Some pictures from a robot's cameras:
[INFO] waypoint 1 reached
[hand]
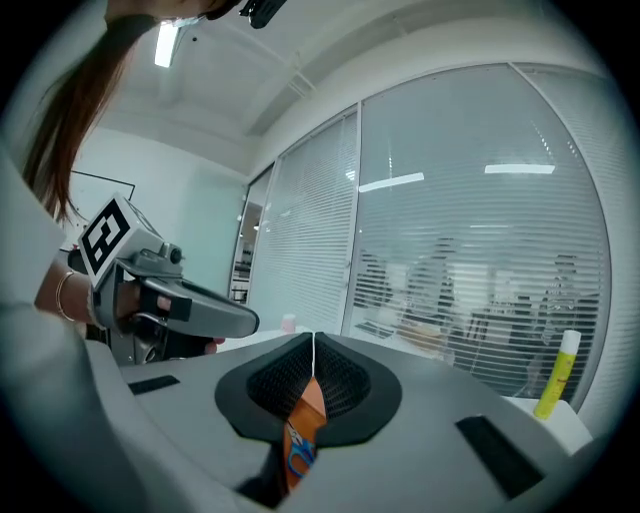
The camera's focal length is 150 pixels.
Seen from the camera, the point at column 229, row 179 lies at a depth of 1.897 metres.
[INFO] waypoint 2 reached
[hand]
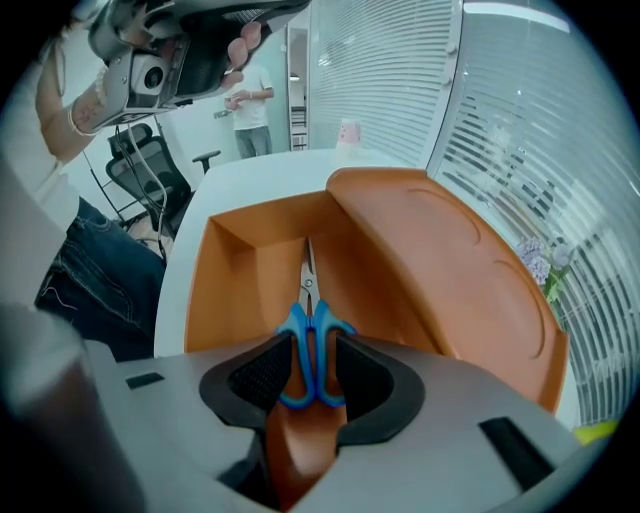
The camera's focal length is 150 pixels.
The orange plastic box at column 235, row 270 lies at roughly 0.147 metres from the camera.
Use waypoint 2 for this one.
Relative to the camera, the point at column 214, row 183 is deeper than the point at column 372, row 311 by 0.156 metres.
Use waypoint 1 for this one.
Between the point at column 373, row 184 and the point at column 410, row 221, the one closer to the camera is the point at column 410, row 221.
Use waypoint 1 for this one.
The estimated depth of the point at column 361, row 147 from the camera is 0.740 metres.
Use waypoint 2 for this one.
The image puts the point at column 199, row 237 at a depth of 0.179 metres.
